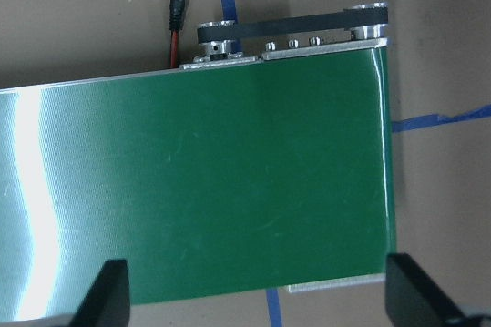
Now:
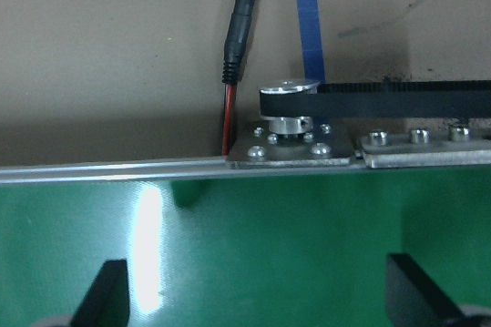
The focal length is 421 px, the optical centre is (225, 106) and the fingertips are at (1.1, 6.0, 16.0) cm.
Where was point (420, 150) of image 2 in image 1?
[293, 48]
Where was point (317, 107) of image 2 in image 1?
[234, 33]
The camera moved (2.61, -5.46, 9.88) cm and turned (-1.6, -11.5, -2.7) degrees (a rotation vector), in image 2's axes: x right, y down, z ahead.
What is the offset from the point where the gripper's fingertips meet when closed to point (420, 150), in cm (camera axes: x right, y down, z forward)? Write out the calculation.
Match in image 1: (293, 48)
Lens distortion: small
Corrected for the turn = (293, 48) rotated by (1.6, 11.5, 2.7) degrees = (388, 38)
Shift in y = 38 − 150 = -112 px
Pixels from centre = 38 − 106 = -68 px
Depth = (focal length × move down − pixels from centre × move ahead) / shift = (421 × (-5.46) − (-68) × 9.88) / (-112) = (-2298.66 − (-671.84)) / (-112) = -1626.82 / (-112) = 14.5 cm
Right of the camera = (x − centre x) × depth / focal length = (420 − 225) × 14.5 / 421 = 6.7 cm
Down from the camera = (y − centre y) × depth / focal length = (150 − 106) × 14.5 / 421 = 1.5 cm
Offset = (right, down, depth) − fingertips = (6.7, 1.5, 14.5) − (1.1, 6.0, 16.0) = (5.6, -4.5, -1.5) cm
If I closed now, would that point be between the fingertips? no
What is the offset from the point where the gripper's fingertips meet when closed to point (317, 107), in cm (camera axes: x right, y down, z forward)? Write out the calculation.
Match in image 1: (234, 33)
Lens distortion: small
Corrected for the turn = (234, 33) rotated by (1.6, 11.5, 2.7) degrees = (324, 21)
Shift in y = 21 − 107 = -86 px
Pixels from centre = 21 − 106 = -85 px
Depth = (focal length × move down − pixels from centre × move ahead) / shift = (421 × (-5.46) − (-85) × 9.88) / (-86) = (-2298.66 − (-839.8)) / (-86) = -1458.86 / (-86) = 17.0 cm
Right of the camera = (x − centre x) × depth / focal length = (317 − 225) × 17.0 / 421 = 3.7 cm
Down from the camera = (y − centre y) × depth / focal length = (107 − 106) × 17.0 / 421 = 0.0 cm
Offset = (right, down, depth) − fingertips = (3.7, 0.0, 17.0) − (1.1, 6.0, 16.0) = (2.6, -6.0, 1.0) cm
If I closed now, would that point be between the fingertips? no
